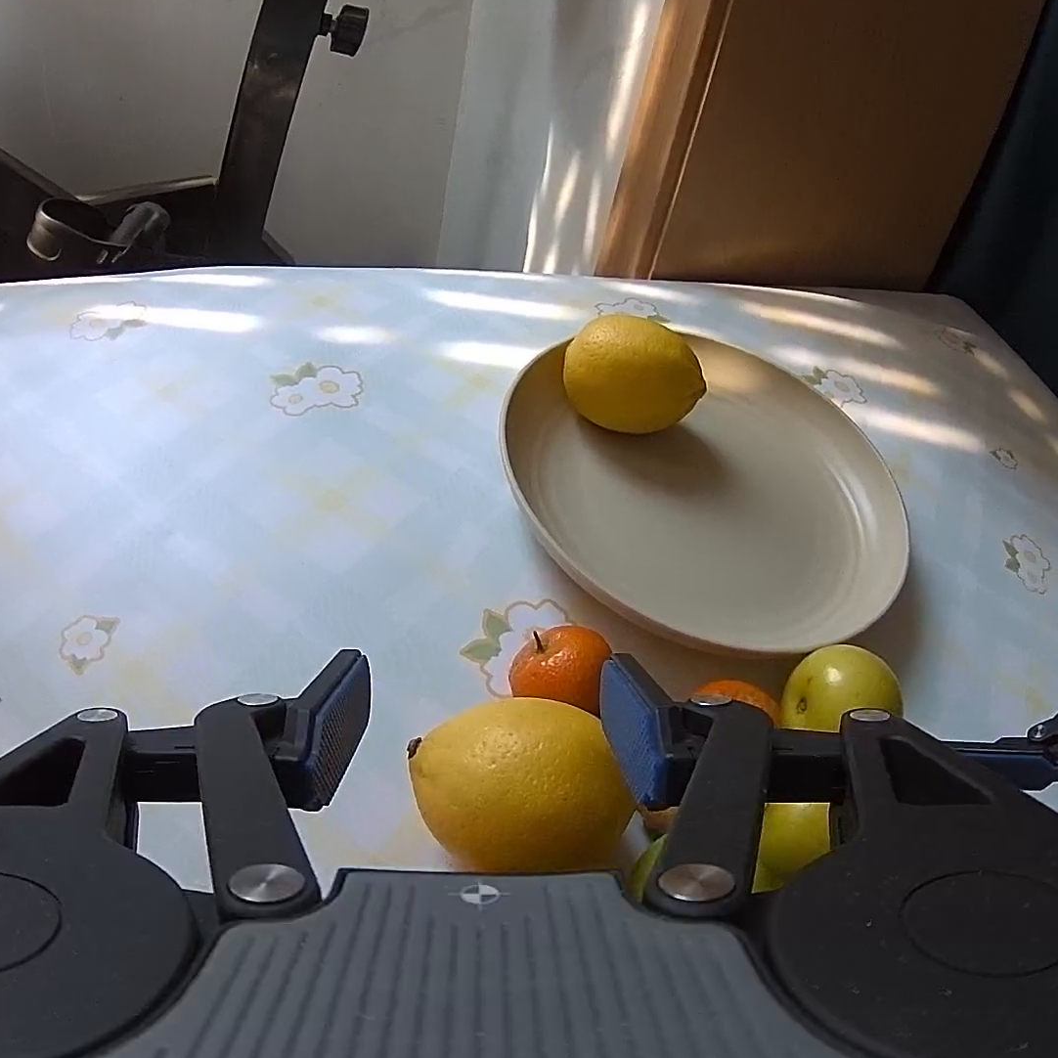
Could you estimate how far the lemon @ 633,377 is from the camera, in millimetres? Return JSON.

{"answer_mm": 312}

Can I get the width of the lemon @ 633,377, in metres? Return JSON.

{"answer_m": 0.063}

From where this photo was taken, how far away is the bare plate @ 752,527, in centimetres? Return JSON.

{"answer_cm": 31.7}

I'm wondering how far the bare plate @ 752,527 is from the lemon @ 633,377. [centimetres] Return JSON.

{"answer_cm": 8.7}

